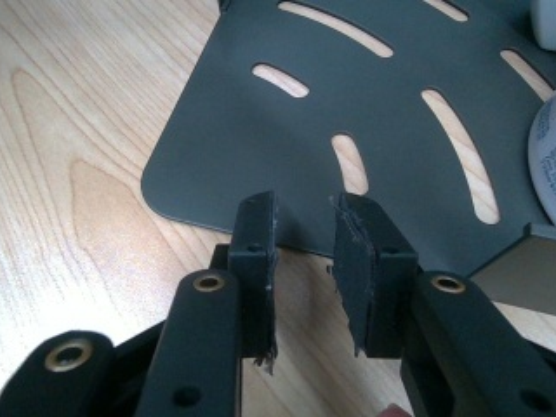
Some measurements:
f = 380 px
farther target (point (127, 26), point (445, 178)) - point (127, 26)
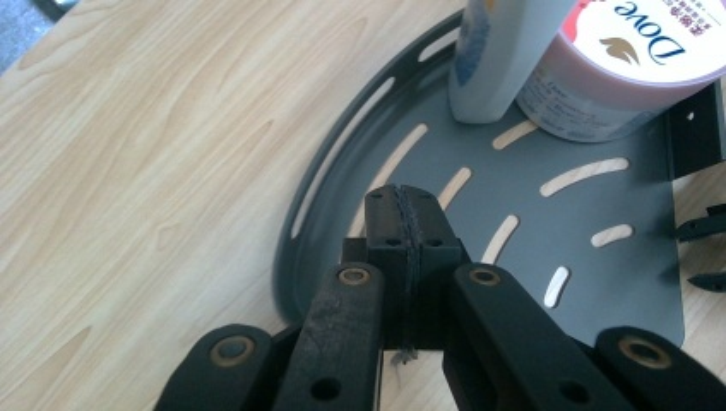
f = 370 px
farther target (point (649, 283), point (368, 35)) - point (368, 35)
